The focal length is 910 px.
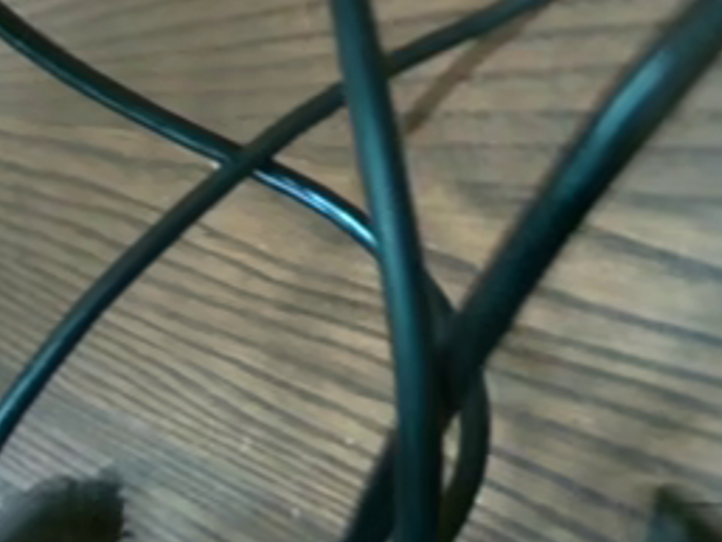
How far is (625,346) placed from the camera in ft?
0.493

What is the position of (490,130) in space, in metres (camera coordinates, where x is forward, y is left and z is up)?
(0.169, -0.024, 0.027)

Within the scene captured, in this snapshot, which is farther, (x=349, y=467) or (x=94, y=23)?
(x=94, y=23)

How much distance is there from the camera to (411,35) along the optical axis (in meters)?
0.183

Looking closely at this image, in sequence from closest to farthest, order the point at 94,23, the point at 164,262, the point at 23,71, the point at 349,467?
the point at 349,467 < the point at 164,262 < the point at 94,23 < the point at 23,71

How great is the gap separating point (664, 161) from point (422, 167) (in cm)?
4.9

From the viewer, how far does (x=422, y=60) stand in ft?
0.581

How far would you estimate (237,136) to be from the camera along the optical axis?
0.216 meters

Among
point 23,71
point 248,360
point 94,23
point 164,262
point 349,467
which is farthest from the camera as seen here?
point 23,71

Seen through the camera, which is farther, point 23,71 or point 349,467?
point 23,71

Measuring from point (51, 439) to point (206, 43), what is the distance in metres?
0.117

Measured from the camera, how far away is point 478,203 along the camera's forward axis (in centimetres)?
17.0

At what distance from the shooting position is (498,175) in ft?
0.550

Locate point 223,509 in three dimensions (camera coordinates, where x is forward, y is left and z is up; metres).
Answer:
(0.210, 0.031, -0.053)

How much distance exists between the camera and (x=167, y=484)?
0.732 feet

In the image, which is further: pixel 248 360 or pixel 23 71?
pixel 23 71

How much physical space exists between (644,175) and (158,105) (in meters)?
0.126

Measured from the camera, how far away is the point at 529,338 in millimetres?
162

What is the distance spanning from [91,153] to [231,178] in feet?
0.236

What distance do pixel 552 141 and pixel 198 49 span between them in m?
0.106

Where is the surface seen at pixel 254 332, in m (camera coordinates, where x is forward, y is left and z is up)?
(0.207, 0.024, -0.013)

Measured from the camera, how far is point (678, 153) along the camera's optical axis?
0.145 metres

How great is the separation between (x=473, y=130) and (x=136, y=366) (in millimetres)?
112
